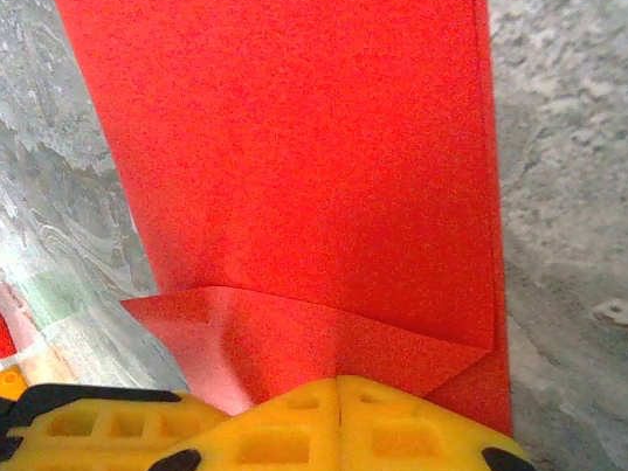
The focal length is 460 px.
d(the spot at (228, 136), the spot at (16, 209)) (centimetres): 16.8
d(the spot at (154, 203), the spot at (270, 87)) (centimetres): 5.6
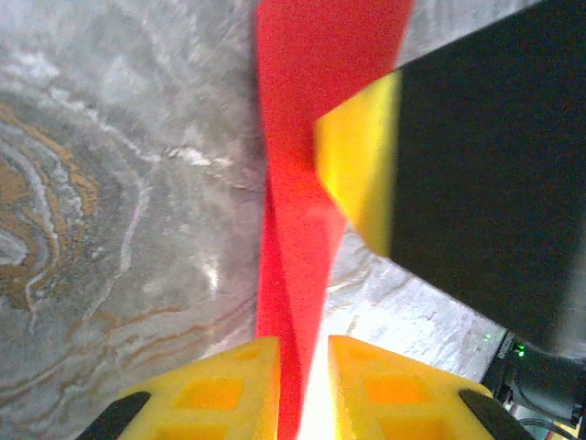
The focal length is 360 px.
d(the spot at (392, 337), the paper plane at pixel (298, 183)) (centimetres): 10.9
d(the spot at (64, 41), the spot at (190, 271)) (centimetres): 5.4
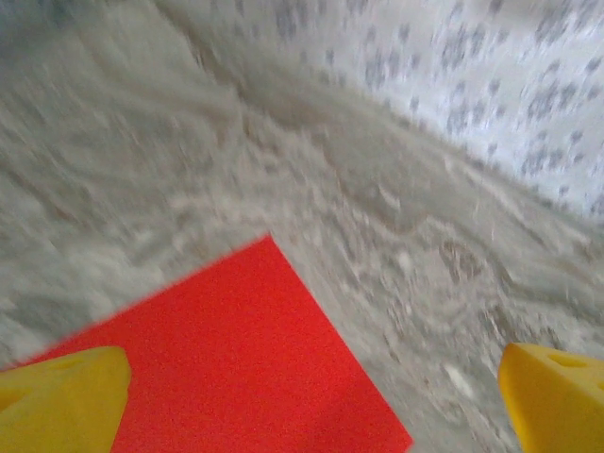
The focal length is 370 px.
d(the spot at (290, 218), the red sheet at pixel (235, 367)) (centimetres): 13.2
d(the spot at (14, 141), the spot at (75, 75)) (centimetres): 8.1
